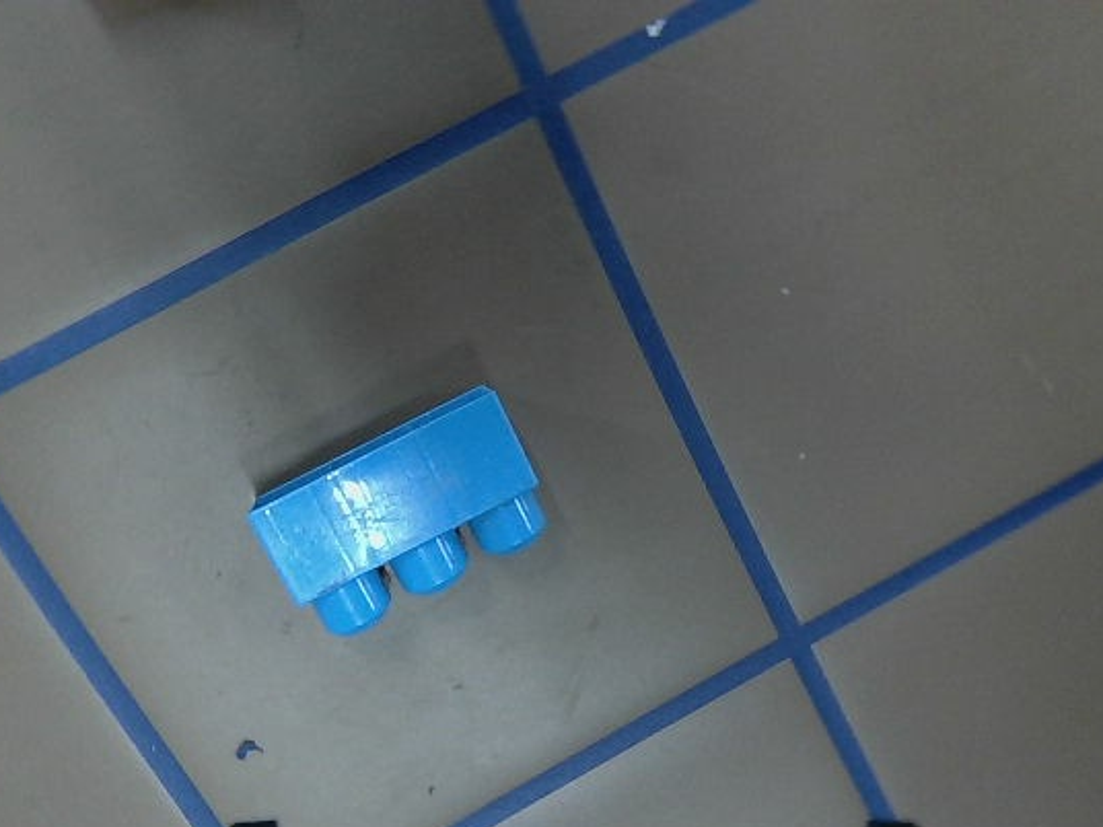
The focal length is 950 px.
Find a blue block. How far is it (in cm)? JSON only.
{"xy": [389, 502], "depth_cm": 32.6}
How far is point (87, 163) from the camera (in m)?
0.326
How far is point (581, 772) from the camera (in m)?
0.380
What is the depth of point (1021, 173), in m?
0.376
